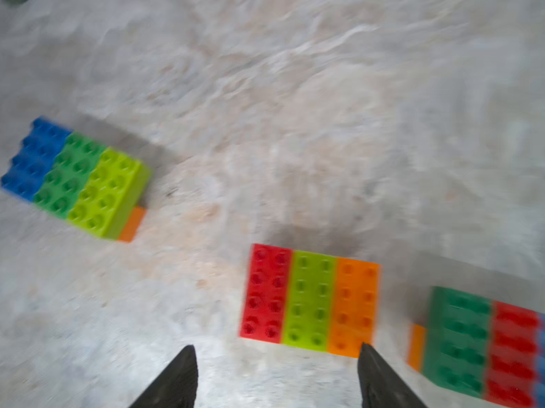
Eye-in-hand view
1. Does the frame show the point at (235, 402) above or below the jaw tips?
below
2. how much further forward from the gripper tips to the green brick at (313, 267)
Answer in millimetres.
77
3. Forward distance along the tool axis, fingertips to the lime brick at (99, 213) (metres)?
0.108
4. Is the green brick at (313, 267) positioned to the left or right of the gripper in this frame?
right
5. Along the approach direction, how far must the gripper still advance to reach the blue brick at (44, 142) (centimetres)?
14.9
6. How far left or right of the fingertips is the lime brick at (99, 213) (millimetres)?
143 to the left
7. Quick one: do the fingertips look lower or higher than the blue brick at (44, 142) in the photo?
lower
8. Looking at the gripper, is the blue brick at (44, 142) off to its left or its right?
left
